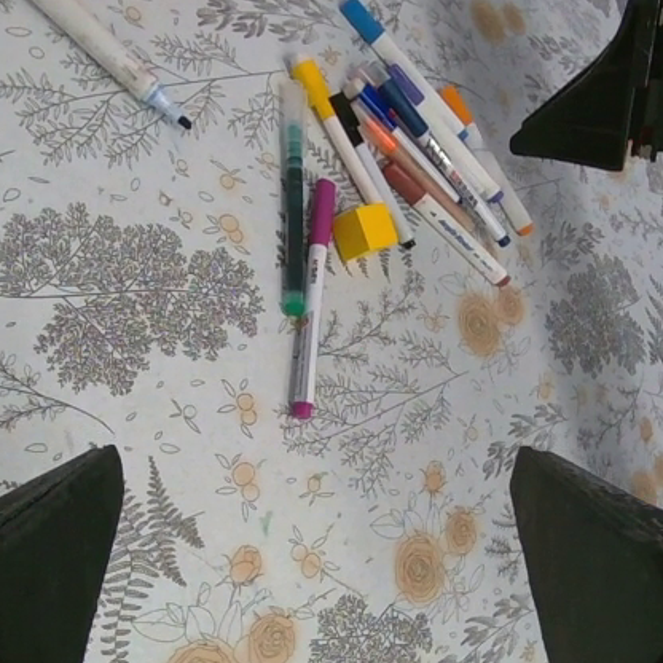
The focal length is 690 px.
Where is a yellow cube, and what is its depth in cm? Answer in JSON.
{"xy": [365, 228], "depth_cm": 39.1}
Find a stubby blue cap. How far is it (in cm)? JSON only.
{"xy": [373, 31], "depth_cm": 45.3}
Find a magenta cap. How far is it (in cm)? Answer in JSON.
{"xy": [322, 206], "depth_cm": 39.5}
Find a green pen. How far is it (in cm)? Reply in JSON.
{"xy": [294, 98], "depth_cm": 40.5}
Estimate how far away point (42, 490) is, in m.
0.112
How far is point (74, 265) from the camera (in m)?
0.311
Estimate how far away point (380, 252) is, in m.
0.431
